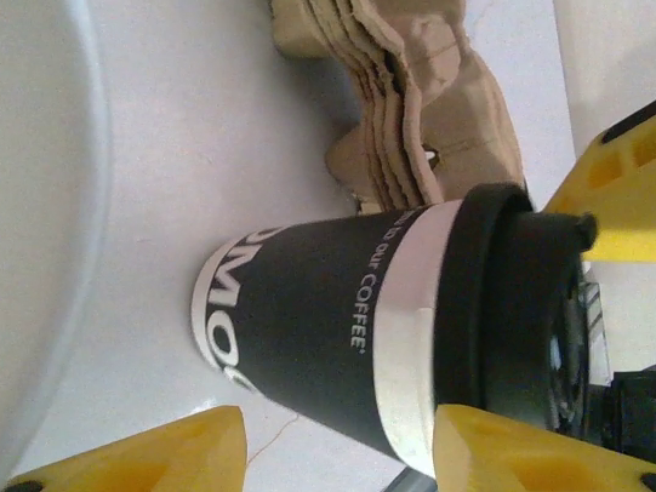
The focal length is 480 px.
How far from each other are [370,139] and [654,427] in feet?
1.034

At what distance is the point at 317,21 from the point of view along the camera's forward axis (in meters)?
0.189

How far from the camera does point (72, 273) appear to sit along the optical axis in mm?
154

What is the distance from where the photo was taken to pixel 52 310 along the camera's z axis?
0.489ft

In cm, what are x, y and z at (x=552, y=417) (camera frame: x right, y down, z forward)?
(4.7, 3.6, 9.9)

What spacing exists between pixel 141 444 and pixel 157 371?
105mm

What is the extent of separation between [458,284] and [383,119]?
0.379 feet

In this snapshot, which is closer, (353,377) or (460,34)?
(353,377)

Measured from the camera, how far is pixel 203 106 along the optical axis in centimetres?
19.7

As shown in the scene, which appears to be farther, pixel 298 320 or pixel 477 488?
pixel 298 320

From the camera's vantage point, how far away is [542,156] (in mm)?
526

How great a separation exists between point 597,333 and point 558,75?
13.76 inches

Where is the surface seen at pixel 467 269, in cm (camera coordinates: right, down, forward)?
(3.1, 0.5, 10.7)

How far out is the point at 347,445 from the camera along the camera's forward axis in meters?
0.248

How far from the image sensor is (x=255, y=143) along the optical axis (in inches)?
8.54

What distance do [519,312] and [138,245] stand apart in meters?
0.131

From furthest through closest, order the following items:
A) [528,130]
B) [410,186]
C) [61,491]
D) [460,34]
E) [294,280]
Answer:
[528,130] > [460,34] > [410,186] > [294,280] > [61,491]

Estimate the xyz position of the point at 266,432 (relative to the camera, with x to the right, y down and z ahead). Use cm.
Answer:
(-2.7, 8.2, 20.9)

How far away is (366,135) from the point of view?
0.208 m

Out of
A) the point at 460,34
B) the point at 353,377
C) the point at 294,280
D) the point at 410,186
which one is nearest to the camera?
the point at 353,377

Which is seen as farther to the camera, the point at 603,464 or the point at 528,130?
the point at 528,130

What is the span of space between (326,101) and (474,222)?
164 mm

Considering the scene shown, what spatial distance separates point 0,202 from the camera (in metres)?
0.141
